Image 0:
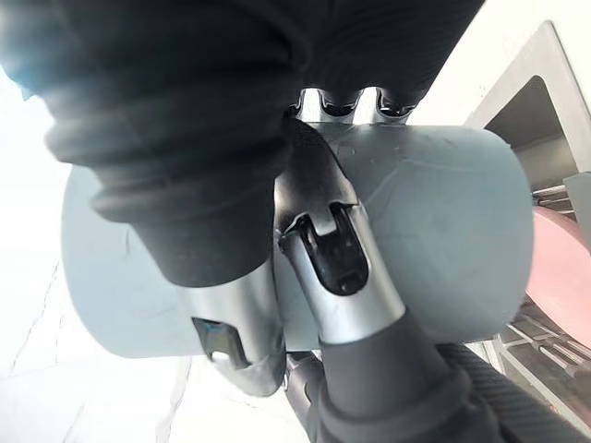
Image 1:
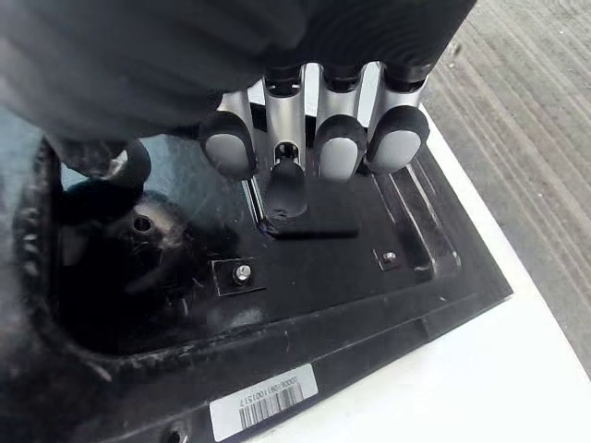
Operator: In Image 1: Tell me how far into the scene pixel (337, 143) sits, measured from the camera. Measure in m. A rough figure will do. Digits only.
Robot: 0.11
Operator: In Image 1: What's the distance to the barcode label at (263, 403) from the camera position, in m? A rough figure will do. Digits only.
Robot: 0.11
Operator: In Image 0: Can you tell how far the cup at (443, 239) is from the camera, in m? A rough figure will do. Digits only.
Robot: 0.08
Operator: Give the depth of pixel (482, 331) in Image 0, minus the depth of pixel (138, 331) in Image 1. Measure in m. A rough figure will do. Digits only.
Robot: -0.02
